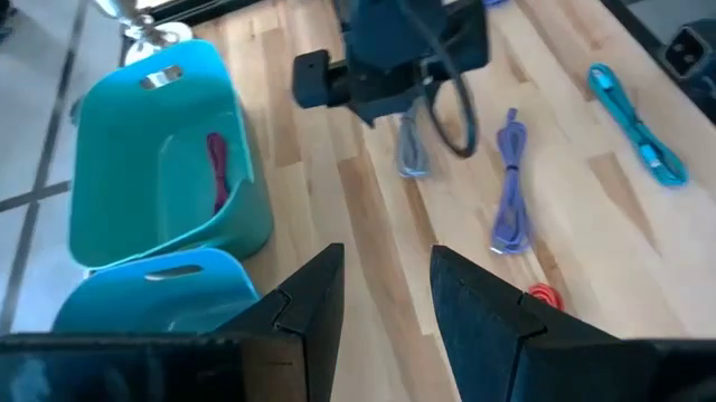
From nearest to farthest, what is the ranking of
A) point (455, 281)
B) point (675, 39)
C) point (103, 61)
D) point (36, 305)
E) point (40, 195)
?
point (455, 281) → point (675, 39) → point (36, 305) → point (40, 195) → point (103, 61)

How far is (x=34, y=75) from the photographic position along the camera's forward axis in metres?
2.411

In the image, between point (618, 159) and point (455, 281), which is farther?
point (618, 159)

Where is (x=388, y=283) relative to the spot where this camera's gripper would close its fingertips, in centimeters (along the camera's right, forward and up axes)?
(2.0, 28.0, -6.6)

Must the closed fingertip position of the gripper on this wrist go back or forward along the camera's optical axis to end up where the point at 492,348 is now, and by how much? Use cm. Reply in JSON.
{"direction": "back", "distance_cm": 4.0}

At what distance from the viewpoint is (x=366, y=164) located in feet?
1.514

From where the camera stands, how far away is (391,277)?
0.391 meters

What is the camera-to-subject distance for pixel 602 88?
42.4 centimetres

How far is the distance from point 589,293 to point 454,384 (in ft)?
0.507

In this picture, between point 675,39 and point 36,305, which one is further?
point 36,305

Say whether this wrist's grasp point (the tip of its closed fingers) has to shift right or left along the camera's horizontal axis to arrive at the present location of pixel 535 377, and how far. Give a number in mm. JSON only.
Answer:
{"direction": "right", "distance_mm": 17}

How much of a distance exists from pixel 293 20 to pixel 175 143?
29.3 cm

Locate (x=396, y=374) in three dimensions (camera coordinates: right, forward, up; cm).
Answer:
(3.5, 34.8, -16.5)

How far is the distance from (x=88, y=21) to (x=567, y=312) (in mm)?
3427

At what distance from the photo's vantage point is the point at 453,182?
42.4cm

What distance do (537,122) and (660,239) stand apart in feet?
0.581

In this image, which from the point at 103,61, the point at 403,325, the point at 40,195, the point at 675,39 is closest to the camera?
the point at 403,325

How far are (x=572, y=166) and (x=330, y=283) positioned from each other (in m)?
0.407

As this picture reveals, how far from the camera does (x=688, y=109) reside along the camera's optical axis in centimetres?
39.9

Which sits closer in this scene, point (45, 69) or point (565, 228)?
point (565, 228)

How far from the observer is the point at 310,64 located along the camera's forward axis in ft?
1.186

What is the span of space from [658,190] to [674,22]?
0.246m

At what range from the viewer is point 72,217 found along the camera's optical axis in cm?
36.6

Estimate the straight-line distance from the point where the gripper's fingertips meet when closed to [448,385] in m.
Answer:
0.280

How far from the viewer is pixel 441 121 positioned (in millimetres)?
465

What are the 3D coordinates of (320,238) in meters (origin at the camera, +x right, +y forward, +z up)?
(-0.048, 0.430, -0.041)

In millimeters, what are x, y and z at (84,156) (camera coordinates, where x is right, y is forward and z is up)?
(-321, 416, 55)
